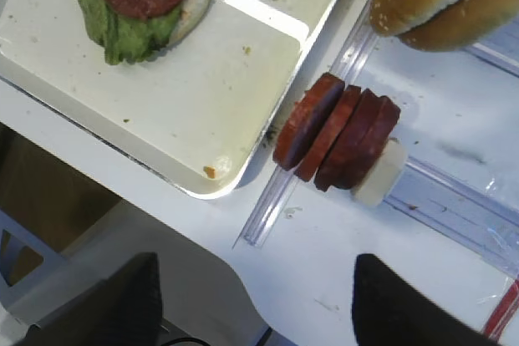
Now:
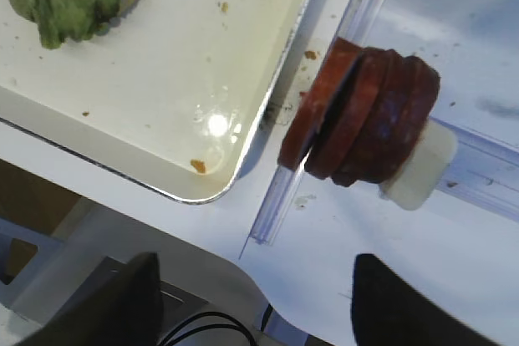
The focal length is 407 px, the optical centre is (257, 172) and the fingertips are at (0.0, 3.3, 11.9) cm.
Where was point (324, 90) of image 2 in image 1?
[312, 100]
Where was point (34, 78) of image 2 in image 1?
[91, 88]
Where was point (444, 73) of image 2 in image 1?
[410, 118]
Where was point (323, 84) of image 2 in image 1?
[311, 97]
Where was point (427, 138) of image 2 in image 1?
[387, 152]
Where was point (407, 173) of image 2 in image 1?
[371, 179]
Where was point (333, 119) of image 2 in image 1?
[317, 129]
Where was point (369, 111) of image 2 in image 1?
[344, 125]
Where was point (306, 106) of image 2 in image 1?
[298, 110]
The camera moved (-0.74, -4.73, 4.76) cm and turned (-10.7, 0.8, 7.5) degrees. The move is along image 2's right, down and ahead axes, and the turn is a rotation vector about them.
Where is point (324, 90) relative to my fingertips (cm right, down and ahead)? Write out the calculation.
Match in image 1: (312, 100)
Lens distortion: small
Without the rotation = (312, 100) rotated by (10.7, -0.8, -7.5) degrees = (294, 12)
Parallax in y = 12 − 90 = -78 px
Pixels from centre = 12 − 172 = -160 px
Depth = (focal length × move down − pixels from centre × move ahead) ÷ parallax = (407 × (-4.73) − (-160) × 4.76) ÷ (-78) = (-1925.11 − (-761.6)) ÷ (-78) = -1163.51 ÷ (-78) = 14.9 cm
Right of the camera = (x − centre x) × depth ÷ focal length = (324 − 257) × 14.9 ÷ 407 = 2.5 cm
Down from the camera = (y − centre y) × depth ÷ focal length = (90 − 172) × 14.9 ÷ 407 = -3.0 cm
Offset = (right, down, depth) − fingertips = (2.5, -3.0, 14.9) − (0.0, 3.3, 11.9) = (2.5, -6.3, 3.0) cm
Between the fingers? no
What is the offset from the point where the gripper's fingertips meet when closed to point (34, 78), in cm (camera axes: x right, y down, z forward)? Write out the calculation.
Match in image 1: (91, 88)
Lens distortion: small
Without the rotation = (91, 88) rotated by (10.7, -0.8, -7.5) degrees = (60, 29)
Parallax in y = 29 − 78 = -49 px
Pixels from centre = 29 − 172 = -143 px
Depth = (focal length × move down − pixels from centre × move ahead) ÷ parallax = (407 × (-4.73) − (-143) × 4.76) ÷ (-49) = (-1925.11 − (-680.68)) ÷ (-49) = -1244.43 ÷ (-49) = 25.4 cm
Right of the camera ≈ -13.7 cm
Down from the camera ≈ -5.8 cm
Offset = (right, down, depth) − fingertips = (-13.7, -5.8, 25.4) − (0.0, 3.3, 11.9) = (-13.7, -9.1, 13.5) cm
Between the fingers? no
